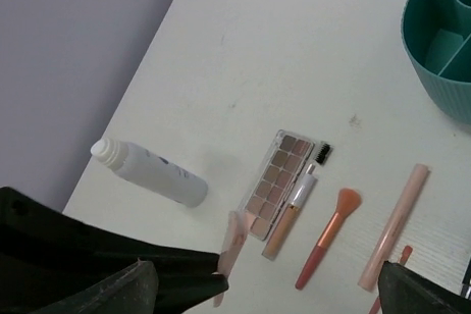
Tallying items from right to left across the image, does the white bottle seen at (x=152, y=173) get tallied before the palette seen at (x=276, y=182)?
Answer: no
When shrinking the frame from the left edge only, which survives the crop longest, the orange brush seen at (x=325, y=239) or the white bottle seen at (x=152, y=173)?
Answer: the orange brush
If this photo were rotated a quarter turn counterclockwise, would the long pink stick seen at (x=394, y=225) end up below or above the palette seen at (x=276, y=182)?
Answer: above
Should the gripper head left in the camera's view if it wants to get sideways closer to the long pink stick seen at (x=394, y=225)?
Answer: no
